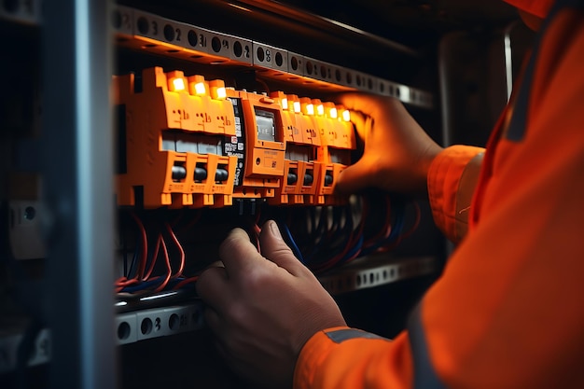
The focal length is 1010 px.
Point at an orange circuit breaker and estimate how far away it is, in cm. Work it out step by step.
Location: (173, 140)
Edge pixels: (157, 67), (187, 205)
Size in pixels = √((187 - 157)² + (205 - 67)²) = 141 px
Real size ≈ 9.0 cm
Distance = focal length · real size / size in pixels = 1010 · 9.0 / 141 = 64.5 cm
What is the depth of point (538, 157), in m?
0.472
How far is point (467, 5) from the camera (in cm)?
82.6
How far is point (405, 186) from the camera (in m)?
0.829
